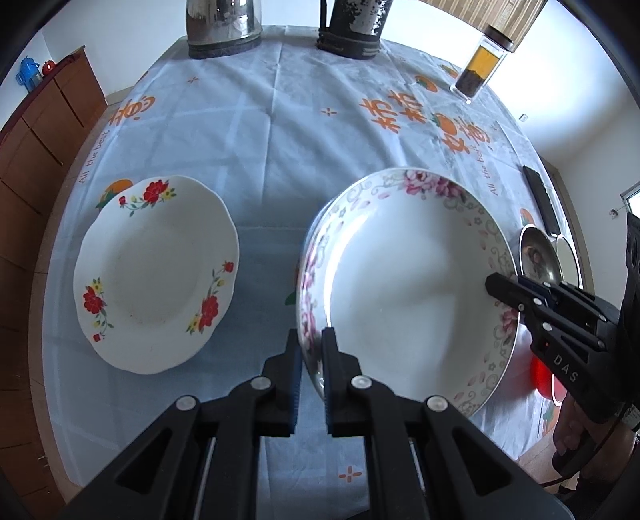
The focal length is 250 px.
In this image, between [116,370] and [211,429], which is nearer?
[211,429]

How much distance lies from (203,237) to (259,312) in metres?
0.082

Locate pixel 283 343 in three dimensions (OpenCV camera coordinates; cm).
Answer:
(-2.4, 5.8, 19.6)

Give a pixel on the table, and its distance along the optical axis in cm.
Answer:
(280, 132), 25.7 cm

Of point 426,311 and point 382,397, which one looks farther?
point 426,311

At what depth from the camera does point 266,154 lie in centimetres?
24.6

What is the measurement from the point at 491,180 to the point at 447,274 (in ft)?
0.911

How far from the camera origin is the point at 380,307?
0.150 metres

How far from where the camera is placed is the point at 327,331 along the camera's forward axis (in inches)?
4.52

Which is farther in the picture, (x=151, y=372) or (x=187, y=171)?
(x=187, y=171)

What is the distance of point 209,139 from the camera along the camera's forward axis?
244 mm

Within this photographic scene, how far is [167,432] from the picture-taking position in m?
0.051

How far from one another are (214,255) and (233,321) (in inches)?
2.23

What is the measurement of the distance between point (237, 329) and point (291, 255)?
80 millimetres

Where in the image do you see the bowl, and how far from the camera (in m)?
(408,288), 0.156 m

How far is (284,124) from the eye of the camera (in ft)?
0.860

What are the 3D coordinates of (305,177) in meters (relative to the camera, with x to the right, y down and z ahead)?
(-0.008, -0.100, 0.243)

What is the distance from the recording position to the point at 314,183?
0.242 meters

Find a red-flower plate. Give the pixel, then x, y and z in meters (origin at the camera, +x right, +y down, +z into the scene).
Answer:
[156,276], at (-0.144, 0.003, 0.192)

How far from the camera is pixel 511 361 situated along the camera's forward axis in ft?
0.720
